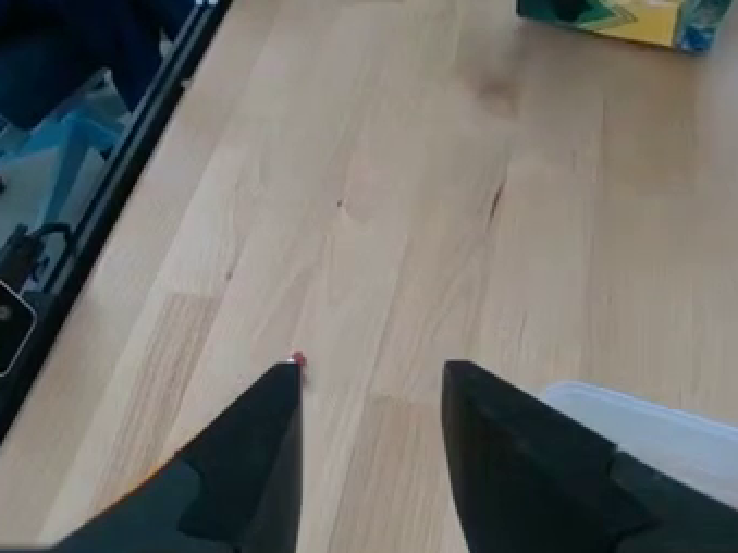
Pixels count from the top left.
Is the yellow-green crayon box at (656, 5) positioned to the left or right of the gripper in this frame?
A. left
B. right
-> B
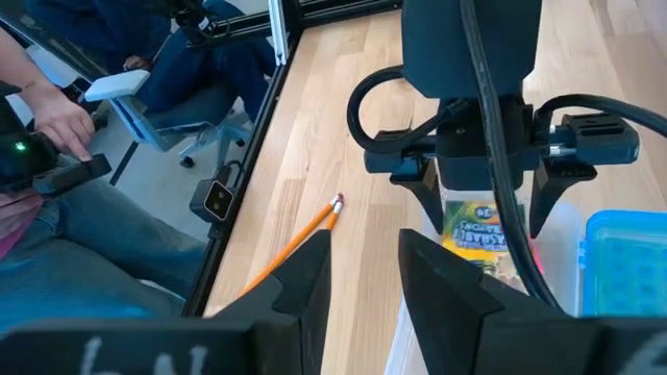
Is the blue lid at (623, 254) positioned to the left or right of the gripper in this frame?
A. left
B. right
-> B
